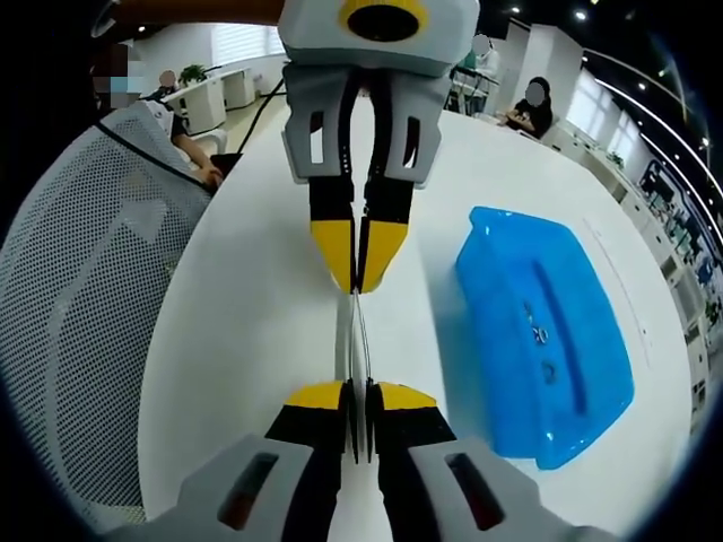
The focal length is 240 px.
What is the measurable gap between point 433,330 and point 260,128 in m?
2.935

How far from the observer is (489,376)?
0.124 metres

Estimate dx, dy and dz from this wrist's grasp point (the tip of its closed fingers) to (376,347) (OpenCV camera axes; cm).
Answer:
(0.3, -1.9, 1.4)

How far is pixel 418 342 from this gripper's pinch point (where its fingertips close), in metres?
0.040

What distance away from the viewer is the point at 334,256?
0.125 meters

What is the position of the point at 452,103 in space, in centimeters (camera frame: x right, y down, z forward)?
(81.7, -160.6, 167.9)

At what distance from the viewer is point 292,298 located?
0.154 m

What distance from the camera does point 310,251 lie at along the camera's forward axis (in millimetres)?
179

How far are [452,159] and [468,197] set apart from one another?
10.1 centimetres

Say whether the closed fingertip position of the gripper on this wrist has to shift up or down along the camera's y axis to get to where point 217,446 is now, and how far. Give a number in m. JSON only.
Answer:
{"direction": "down", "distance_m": 0.035}

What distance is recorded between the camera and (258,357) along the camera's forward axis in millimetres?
128

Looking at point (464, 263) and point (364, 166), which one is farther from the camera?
point (364, 166)

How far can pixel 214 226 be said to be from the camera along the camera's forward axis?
0.616 feet

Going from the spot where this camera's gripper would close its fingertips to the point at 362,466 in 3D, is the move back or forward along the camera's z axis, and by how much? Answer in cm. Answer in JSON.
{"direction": "back", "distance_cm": 2.8}

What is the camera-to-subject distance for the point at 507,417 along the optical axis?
9.7 cm

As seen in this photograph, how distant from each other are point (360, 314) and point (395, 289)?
0.104ft

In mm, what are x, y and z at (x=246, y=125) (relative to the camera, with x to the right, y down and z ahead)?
(-1461, -1871, 2276)

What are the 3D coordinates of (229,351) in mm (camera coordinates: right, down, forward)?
(-83, 47, 126)

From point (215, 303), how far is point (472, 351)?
0.591 ft

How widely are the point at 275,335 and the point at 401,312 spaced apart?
8.3 centimetres

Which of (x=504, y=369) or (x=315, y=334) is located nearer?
(x=504, y=369)

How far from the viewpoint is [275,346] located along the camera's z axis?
0.133 meters

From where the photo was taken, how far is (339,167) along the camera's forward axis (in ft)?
0.346

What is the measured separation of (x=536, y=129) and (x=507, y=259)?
224.7 cm

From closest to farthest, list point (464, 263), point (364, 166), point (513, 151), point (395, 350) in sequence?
point (395, 350) < point (464, 263) < point (364, 166) < point (513, 151)

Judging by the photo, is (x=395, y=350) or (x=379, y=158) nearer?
(x=379, y=158)

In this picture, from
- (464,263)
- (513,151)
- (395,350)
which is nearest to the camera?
(395,350)
